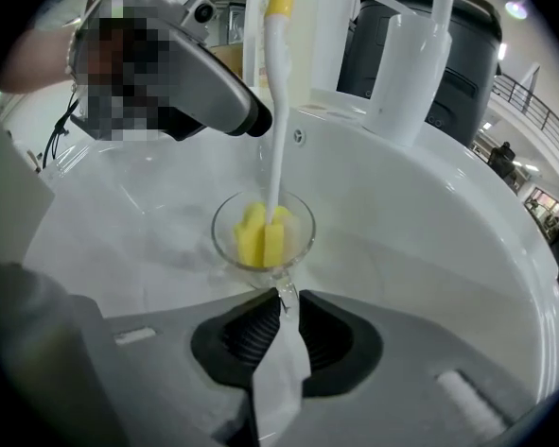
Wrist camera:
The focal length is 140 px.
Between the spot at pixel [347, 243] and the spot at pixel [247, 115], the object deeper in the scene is the spot at pixel [347, 243].
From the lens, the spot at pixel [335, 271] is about 16.6 cm away.
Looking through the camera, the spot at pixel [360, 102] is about 14.8 cm away.
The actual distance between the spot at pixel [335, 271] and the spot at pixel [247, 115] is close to 17.8 cm.
